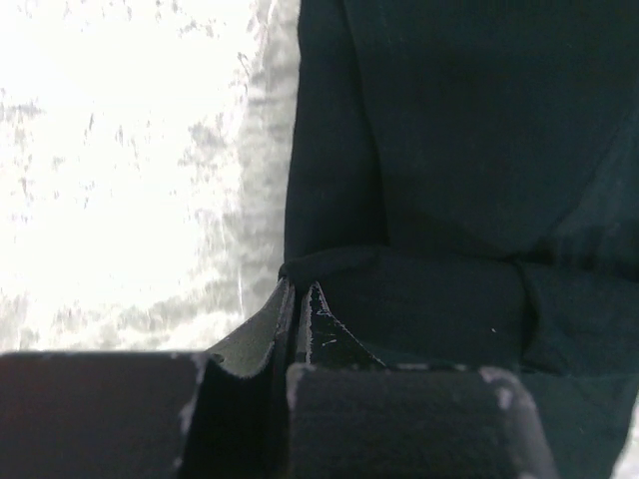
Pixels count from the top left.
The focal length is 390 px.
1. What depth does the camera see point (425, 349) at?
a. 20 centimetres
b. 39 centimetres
a. 20 centimetres
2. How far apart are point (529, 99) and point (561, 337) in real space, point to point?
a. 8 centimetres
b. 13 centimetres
b. 13 centimetres
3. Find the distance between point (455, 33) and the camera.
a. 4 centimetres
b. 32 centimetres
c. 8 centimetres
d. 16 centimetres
d. 16 centimetres
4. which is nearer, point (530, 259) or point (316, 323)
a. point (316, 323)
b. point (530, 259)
a. point (316, 323)
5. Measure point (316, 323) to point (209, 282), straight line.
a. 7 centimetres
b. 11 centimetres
b. 11 centimetres
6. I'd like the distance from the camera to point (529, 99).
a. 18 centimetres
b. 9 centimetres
a. 18 centimetres
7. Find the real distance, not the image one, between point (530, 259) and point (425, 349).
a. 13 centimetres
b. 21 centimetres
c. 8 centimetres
c. 8 centimetres
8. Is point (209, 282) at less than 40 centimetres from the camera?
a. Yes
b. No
a. Yes
